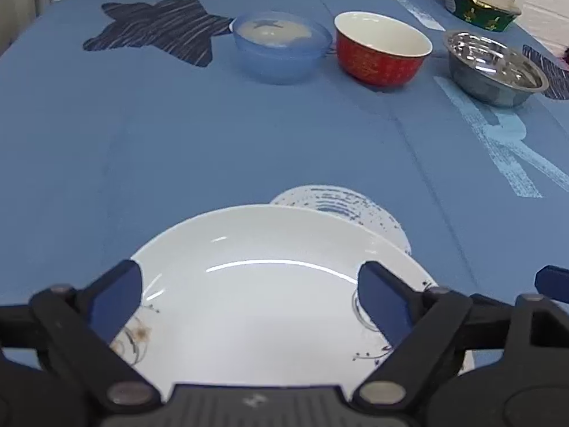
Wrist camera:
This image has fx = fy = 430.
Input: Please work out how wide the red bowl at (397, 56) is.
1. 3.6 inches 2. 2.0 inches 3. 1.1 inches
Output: 1.
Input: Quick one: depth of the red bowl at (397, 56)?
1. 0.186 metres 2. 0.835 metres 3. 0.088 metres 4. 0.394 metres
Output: 4.
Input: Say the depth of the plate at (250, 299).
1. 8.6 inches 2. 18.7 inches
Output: 1.
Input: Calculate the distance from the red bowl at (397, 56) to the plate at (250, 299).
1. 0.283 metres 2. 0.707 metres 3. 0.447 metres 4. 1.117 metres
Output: 1.
